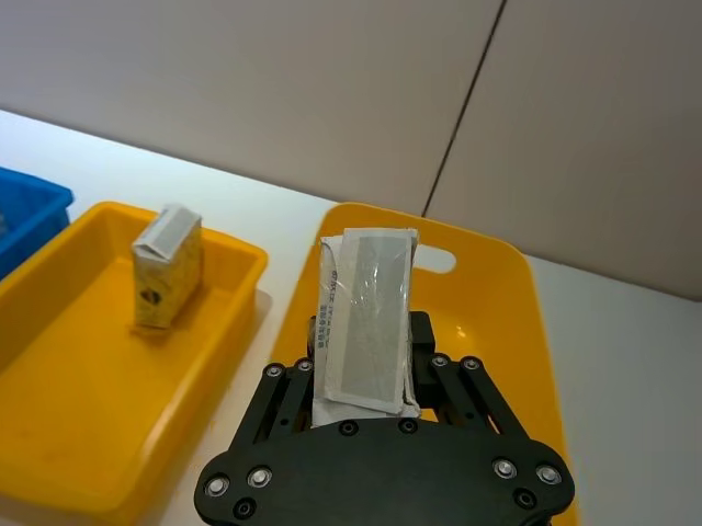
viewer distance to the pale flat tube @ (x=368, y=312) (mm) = 147
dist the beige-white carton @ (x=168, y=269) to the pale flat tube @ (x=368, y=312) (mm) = 253
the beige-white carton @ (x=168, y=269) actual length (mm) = 115
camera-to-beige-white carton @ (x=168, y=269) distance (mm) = 347
